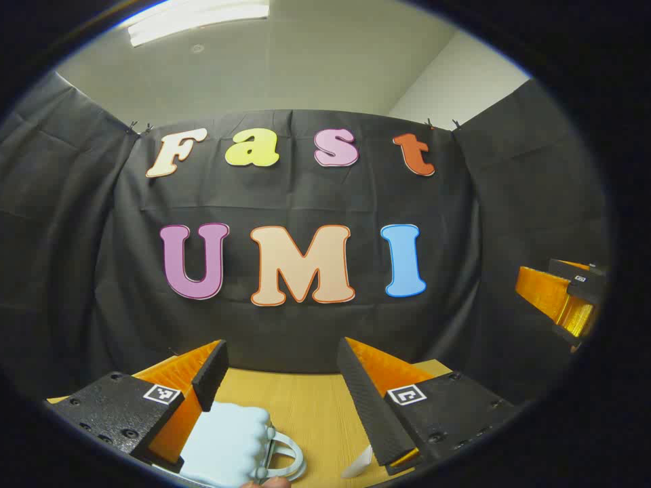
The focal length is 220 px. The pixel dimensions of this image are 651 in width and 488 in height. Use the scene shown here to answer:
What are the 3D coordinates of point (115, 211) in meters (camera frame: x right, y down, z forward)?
(-0.928, -0.181, 0.623)

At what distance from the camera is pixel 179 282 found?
632mm

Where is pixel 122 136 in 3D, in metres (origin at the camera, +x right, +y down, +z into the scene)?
(-1.116, -0.740, 0.673)

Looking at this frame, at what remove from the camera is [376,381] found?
0.269ft

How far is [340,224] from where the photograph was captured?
29.47 inches

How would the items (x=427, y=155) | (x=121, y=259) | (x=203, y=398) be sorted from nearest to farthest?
(x=203, y=398), (x=121, y=259), (x=427, y=155)

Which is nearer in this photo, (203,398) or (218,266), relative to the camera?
(203,398)

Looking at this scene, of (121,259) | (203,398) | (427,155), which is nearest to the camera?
(203,398)

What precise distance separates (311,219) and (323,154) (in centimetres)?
31.6

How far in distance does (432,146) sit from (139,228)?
4.579 ft

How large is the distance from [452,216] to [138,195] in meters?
1.36

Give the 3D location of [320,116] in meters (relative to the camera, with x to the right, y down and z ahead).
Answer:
(0.007, -0.649, 0.826)

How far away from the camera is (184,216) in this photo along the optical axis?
0.68 metres

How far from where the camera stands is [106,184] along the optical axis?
584 millimetres

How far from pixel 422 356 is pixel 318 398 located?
1.499 feet

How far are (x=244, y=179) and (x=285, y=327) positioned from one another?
2.040 ft

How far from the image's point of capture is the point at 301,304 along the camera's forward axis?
687 mm

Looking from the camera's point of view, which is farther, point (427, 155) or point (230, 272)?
point (427, 155)

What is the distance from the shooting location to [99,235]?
54.8cm

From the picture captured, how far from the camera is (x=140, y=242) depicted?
24.78 inches

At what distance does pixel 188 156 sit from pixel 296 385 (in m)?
1.09

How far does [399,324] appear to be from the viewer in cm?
70.8

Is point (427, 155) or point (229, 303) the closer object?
point (229, 303)
